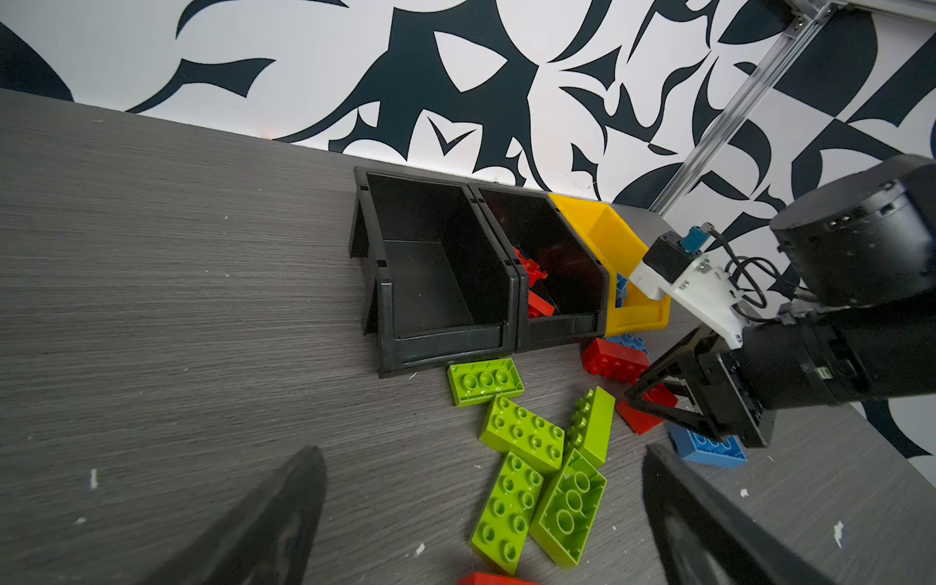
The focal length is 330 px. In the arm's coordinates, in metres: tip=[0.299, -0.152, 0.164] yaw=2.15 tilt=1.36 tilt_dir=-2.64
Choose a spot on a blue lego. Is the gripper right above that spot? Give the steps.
Blue lego: at (622, 289)
Where the gripper would land: below the image
Gap right in the image: about 0.215 m
Gap up in the image: about 0.247 m
Image right, in the arm's axes = (cos(yaw), sin(yaw)) = (cos(2.15), sin(2.15)) = (-0.547, 0.837)
Image up, in the arm's axes = (-sin(yaw), cos(yaw)) = (-0.837, -0.547)
Move = gap right * image right + gap up * image up = 0.215 * (-0.547, 0.837) + 0.247 * (-0.837, -0.547) = (-0.324, 0.045) m
Target = tip + move = (0.299, -0.152) + (-0.324, 0.045) = (-0.025, -0.107) m
Length of the move = sqrt((-0.324)^2 + 0.045^2) = 0.327 m
Lined up (within 0.02 m)? 0.327 >= 0.02, so no
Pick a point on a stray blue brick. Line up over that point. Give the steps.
Stray blue brick: at (697, 449)
Where the gripper would land: below the image
Gap right in the image: about 0.274 m
Gap up in the image: about 0.101 m
Image right, in the arm's axes = (cos(yaw), sin(yaw)) = (cos(2.15), sin(2.15)) = (-0.547, 0.837)
Image up, in the arm's axes = (-sin(yaw), cos(yaw)) = (-0.837, -0.547)
Move = gap right * image right + gap up * image up = 0.274 * (-0.547, 0.837) + 0.101 * (-0.837, -0.547) = (-0.234, 0.174) m
Target = tip + move = (0.299, -0.152) + (-0.234, 0.174) = (0.065, 0.022) m
Length of the move = sqrt((-0.234)^2 + 0.174^2) = 0.292 m
Lined up before moving (within 0.02 m)? 0.292 >= 0.02, so no
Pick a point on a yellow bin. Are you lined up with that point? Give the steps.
Yellow bin: at (606, 232)
Where the gripper would land: below the image
Gap right in the image: about 0.237 m
Gap up in the image: about 0.370 m
Image right, in the arm's axes = (cos(yaw), sin(yaw)) = (cos(2.15), sin(2.15)) = (-0.547, 0.837)
Image up, in the arm's axes = (-sin(yaw), cos(yaw)) = (-0.837, -0.547)
Move = gap right * image right + gap up * image up = 0.237 * (-0.547, 0.837) + 0.370 * (-0.837, -0.547) = (-0.439, -0.004) m
Target = tip + move = (0.299, -0.152) + (-0.439, -0.004) = (-0.140, -0.156) m
Length of the move = sqrt((-0.439)^2 + (-0.004)^2) = 0.439 m
Lined up (within 0.02 m)? 0.439 >= 0.02, so no
